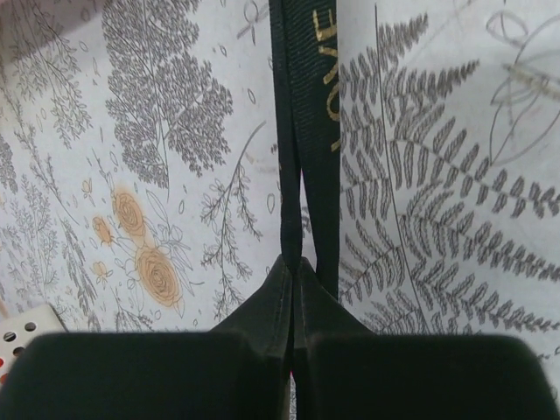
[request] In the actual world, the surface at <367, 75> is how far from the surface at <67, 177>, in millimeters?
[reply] 221 mm.
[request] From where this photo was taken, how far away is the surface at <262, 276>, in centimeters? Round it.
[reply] 18 cm.
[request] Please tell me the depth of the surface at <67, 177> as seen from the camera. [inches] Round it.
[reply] 10 in.
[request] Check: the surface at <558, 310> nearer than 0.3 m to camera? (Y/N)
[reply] Y.
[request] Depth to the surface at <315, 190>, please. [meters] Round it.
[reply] 0.14 m.
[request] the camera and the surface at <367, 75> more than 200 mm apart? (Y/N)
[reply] N.
